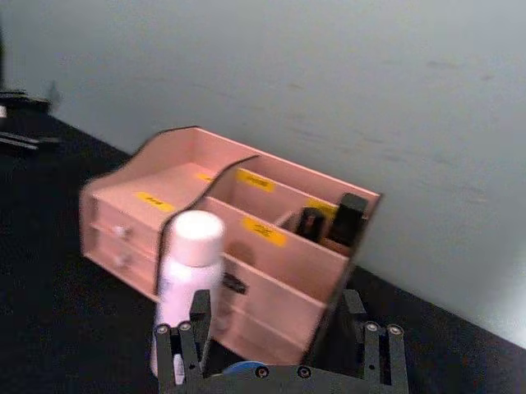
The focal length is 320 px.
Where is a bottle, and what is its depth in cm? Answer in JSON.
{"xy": [192, 268], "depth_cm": 21.9}
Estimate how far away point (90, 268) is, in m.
0.362
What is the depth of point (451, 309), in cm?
44.5
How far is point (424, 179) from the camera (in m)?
0.417
